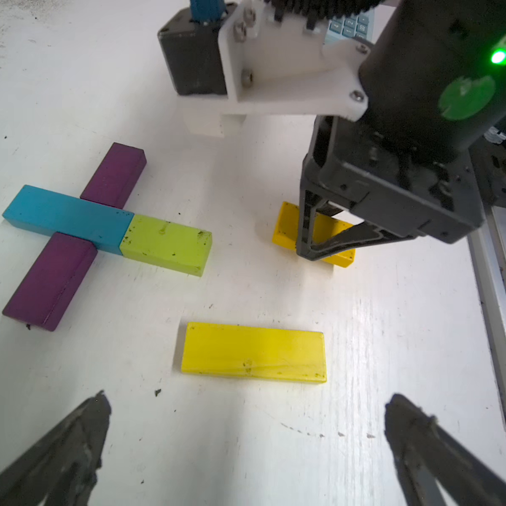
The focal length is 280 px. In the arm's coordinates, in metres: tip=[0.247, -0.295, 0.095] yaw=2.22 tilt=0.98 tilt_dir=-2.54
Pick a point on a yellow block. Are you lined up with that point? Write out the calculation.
Yellow block: at (224, 350)
Where the gripper would land if it went straight down: (237, 413)
Error right in the image ≈ -0.009 m
Error up in the image ≈ 0.032 m
Image right, in the arm's axes = (cos(yaw), sin(yaw)) = (cos(2.22), sin(2.22)) = (-0.605, 0.797)
Image up, in the arm's axes = (-sin(yaw), cos(yaw)) = (-0.797, -0.605)
Move = error right × image right + error up × image up = -0.009 × (-0.605, 0.797) + 0.032 × (-0.797, -0.605) = (-0.020, -0.027) m
Target = tip + move = (0.247, -0.295) + (-0.020, -0.027) = (0.227, -0.322) m
Distance to move = √((-0.020)² + (-0.027)²) = 0.034 m
Lined up (within 0.02 m)? 0.034 ≥ 0.02, so no
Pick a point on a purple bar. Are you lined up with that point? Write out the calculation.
Purple bar: at (44, 294)
Where the gripper would land if it went straight down: (237, 413)
Error right in the image ≈ -0.127 m
Error up in the image ≈ 0.064 m
Image right, in the arm's axes = (cos(yaw), sin(yaw)) = (cos(2.22), sin(2.22)) = (-0.605, 0.797)
Image up, in the arm's axes = (-sin(yaw), cos(yaw)) = (-0.797, -0.605)
Move = error right × image right + error up × image up = -0.127 × (-0.605, 0.797) + 0.064 × (-0.797, -0.605) = (0.026, -0.140) m
Target = tip + move = (0.247, -0.295) + (0.026, -0.140) = (0.273, -0.435) m
Distance to move = √(0.026² + (-0.140)²) = 0.142 m
Lined up (within 0.02 m)? 0.142 ≥ 0.02, so no
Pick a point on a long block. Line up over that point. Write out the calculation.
Long block: at (162, 243)
Where the gripper would land if it went straight down: (237, 413)
Error right in the image ≈ -0.056 m
Error up in the image ≈ 0.102 m
Image right, in the arm's axes = (cos(yaw), sin(yaw)) = (cos(2.22), sin(2.22)) = (-0.605, 0.797)
Image up, in the arm's axes = (-sin(yaw), cos(yaw)) = (-0.797, -0.605)
Move = error right × image right + error up × image up = -0.056 × (-0.605, 0.797) + 0.102 × (-0.797, -0.605) = (-0.047, -0.106) m
Target = tip + move = (0.247, -0.295) + (-0.047, -0.106) = (0.200, -0.401) m
Distance to move = √((-0.047)² + (-0.106)²) = 0.116 m
Lined up to begin with (within 0.02 m)? 0.116 ≥ 0.02, so no
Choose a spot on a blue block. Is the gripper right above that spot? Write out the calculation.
Blue block: at (41, 211)
Where the gripper would land if it went straight down: (237, 413)
Error right in the image ≈ -0.147 m
Error up in the image ≈ 0.123 m
Image right, in the arm's axes = (cos(yaw), sin(yaw)) = (cos(2.22), sin(2.22)) = (-0.605, 0.797)
Image up, in the arm's axes = (-sin(yaw), cos(yaw)) = (-0.797, -0.605)
Move = error right × image right + error up × image up = -0.147 × (-0.605, 0.797) + 0.123 × (-0.797, -0.605) = (-0.009, -0.192) m
Target = tip + move = (0.247, -0.295) + (-0.009, -0.192) = (0.238, -0.487) m
Distance to move = √((-0.009)² + (-0.192)²) = 0.192 m
Lined up (within 0.02 m)? 0.192 ≥ 0.02, so no
